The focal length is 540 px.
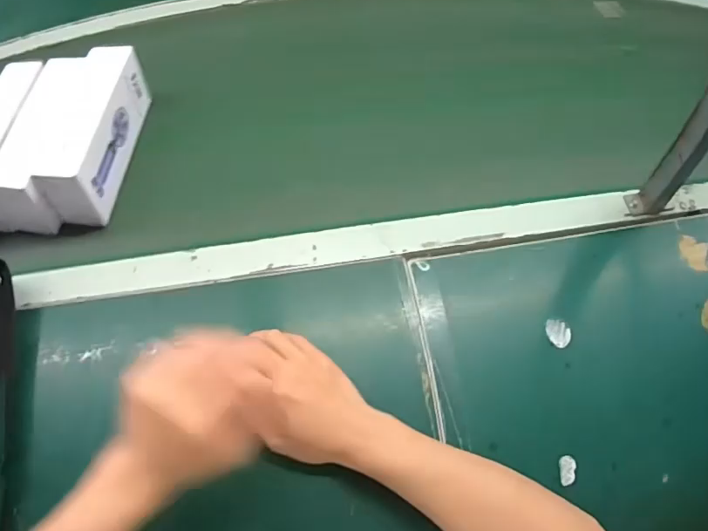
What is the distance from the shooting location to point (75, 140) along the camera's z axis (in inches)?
18.94

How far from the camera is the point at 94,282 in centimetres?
51.4

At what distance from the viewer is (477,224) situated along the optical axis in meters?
0.58

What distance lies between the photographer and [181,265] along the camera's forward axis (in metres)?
0.53

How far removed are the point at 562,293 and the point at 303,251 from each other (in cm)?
28.6

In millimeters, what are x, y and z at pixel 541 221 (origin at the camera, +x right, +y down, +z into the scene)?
(220, -49, 591)

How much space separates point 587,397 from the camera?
51.5cm

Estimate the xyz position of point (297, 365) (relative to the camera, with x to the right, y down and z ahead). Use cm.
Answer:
(-4.6, 8.4, 44.7)

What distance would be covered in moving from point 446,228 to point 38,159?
1.418ft

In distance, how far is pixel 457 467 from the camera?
16.58 inches

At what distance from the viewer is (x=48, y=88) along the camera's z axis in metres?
0.51

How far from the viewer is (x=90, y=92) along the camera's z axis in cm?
50.9

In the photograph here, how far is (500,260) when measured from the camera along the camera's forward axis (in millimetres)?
566

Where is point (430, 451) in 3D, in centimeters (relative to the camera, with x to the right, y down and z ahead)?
(7.0, 15.0, 42.7)
